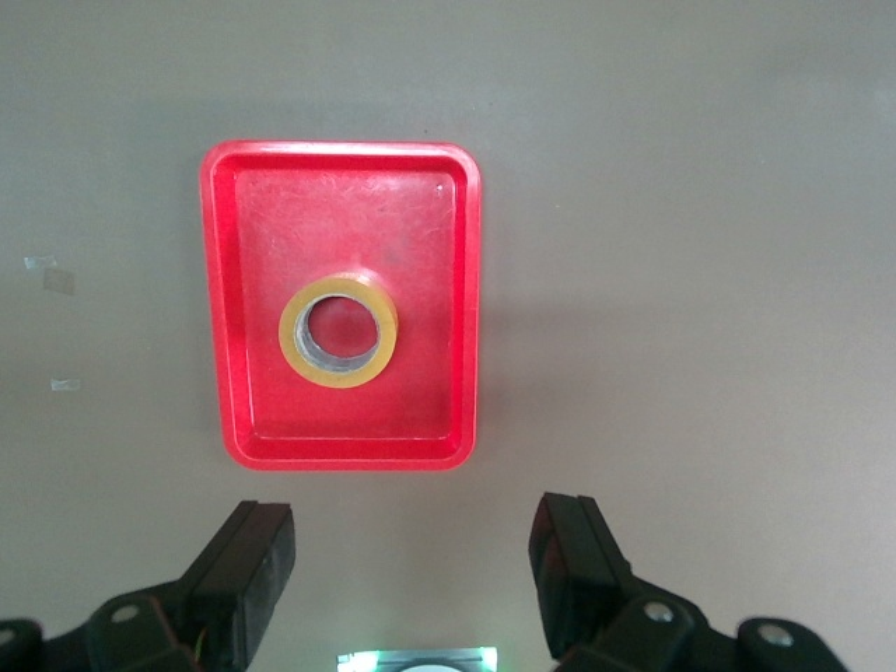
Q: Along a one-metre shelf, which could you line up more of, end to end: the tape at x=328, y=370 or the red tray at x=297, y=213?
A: the tape
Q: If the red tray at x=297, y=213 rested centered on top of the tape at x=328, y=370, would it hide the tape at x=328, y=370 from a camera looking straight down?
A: yes
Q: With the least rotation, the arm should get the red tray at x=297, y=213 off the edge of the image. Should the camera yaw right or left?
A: right
